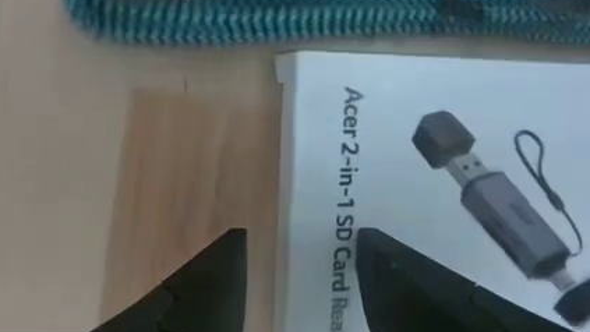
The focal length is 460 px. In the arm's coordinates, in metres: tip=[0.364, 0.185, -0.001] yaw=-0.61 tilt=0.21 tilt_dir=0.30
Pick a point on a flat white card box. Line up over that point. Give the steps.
Flat white card box: pixel (483, 193)
Going straight down, the gripper lands at: (305, 244)
Error right in the image ≈ 0.046 m
Error up in the image ≈ 0.011 m
Image right, in the arm's axes = (cos(yaw), sin(yaw)) = (cos(-0.61), sin(-0.61)) = (0.820, -0.573)
Image up, in the arm's axes = (-sin(yaw), cos(yaw)) = (0.573, 0.820)
Move = error right * image right + error up * image up = 0.046 * (0.820, -0.573) + 0.011 * (0.573, 0.820) = (0.044, -0.017) m
Goal = tip + move = (0.364, 0.185) + (0.044, -0.017) = (0.408, 0.168) m
Distance to move = sqrt(0.044^2 + (-0.017)^2) = 0.047 m
Already lined up (within 0.02 m)? 0.047 >= 0.02, so no
